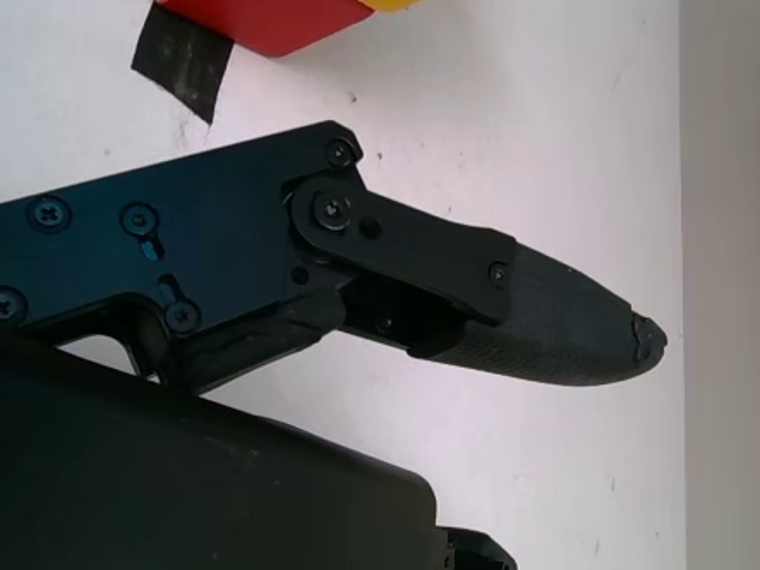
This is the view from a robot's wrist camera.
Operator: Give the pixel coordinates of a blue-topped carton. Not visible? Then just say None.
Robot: None
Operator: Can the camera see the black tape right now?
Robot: yes
